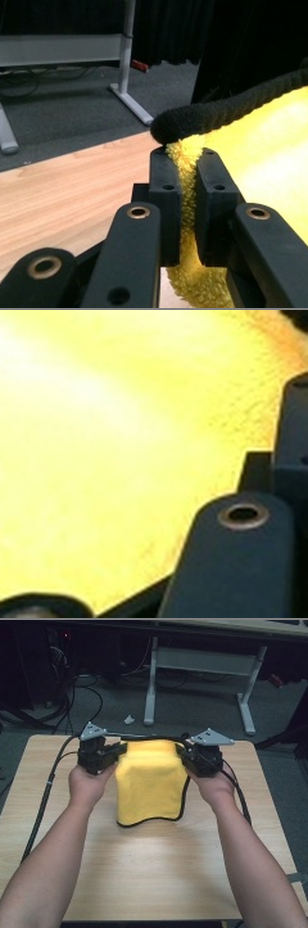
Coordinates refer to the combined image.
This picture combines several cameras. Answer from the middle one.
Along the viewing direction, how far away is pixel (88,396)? roughly 5.3 in
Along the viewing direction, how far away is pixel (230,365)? roughly 4.9 in
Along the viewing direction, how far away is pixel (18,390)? roughly 5.4 in
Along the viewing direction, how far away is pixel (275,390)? roughly 4.6 in
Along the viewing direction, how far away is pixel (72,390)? roughly 5.4 in
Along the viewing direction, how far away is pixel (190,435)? roughly 4.8 in
